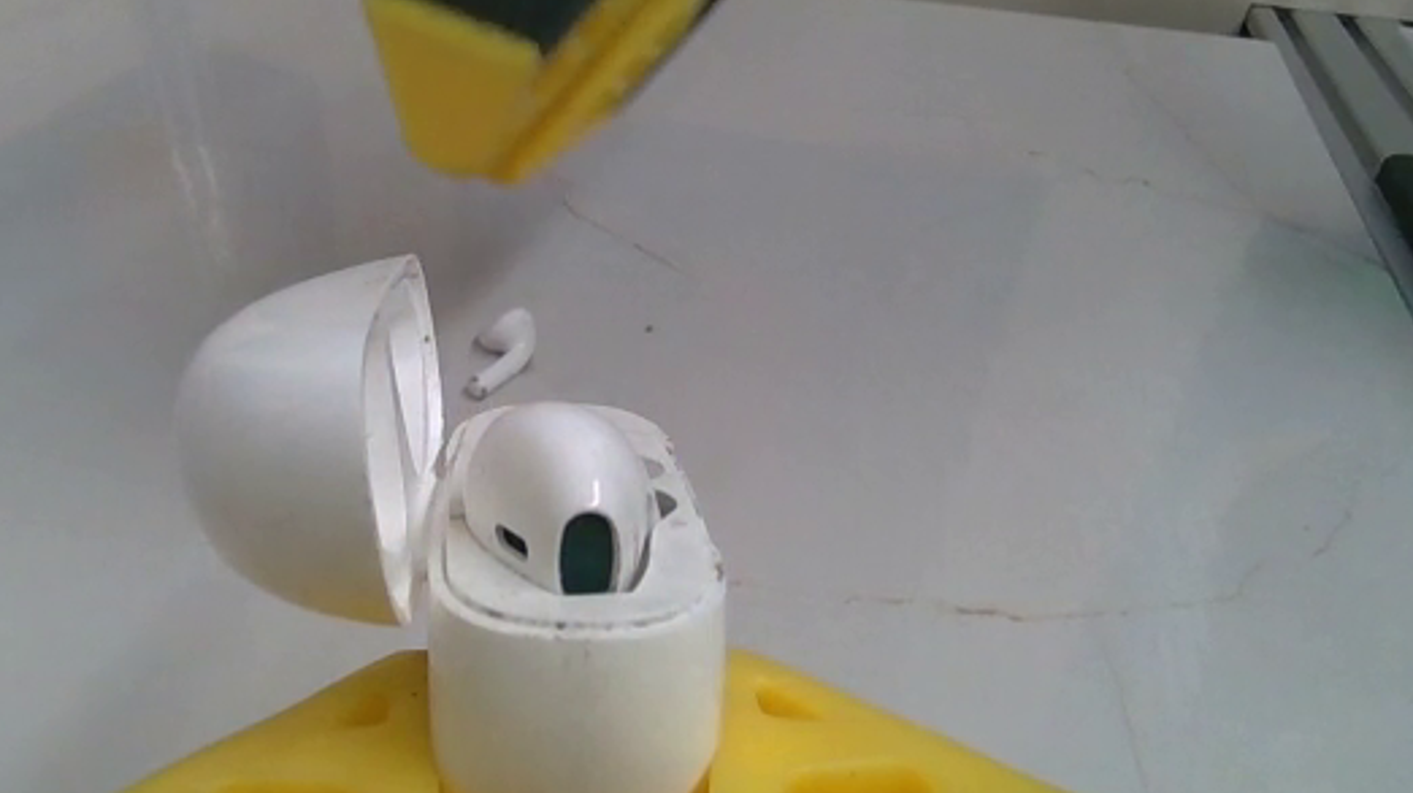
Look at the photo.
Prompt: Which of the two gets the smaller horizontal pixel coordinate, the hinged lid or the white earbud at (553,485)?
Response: the hinged lid

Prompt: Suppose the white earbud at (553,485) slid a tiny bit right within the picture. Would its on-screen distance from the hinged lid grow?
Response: yes

